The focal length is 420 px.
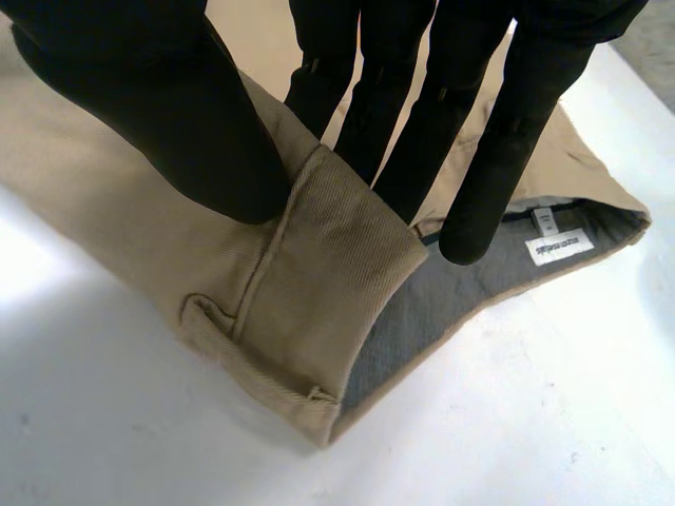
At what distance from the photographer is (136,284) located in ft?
0.465

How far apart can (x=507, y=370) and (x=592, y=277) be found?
117mm

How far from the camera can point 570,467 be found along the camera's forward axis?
19.4cm

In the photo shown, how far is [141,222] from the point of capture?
0.463 feet

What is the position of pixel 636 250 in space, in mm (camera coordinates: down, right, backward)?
(1, 233, -317)

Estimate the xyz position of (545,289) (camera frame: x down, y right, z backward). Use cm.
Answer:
(2.4, 12.6, -24.6)

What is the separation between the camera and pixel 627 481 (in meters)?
0.206

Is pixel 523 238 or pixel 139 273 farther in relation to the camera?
pixel 523 238

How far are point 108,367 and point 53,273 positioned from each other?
37 mm

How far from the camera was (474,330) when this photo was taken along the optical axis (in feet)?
0.676

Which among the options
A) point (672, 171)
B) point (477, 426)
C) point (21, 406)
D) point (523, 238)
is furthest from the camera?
point (672, 171)

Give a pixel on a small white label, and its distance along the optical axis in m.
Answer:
[560,248], 0.263 m

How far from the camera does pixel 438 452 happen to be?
0.549 ft

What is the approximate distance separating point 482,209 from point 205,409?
109 millimetres

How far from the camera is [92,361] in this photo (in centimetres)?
13.0

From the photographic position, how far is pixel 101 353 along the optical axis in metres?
0.132

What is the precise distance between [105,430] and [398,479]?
0.338 ft

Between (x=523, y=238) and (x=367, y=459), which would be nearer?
(x=367, y=459)
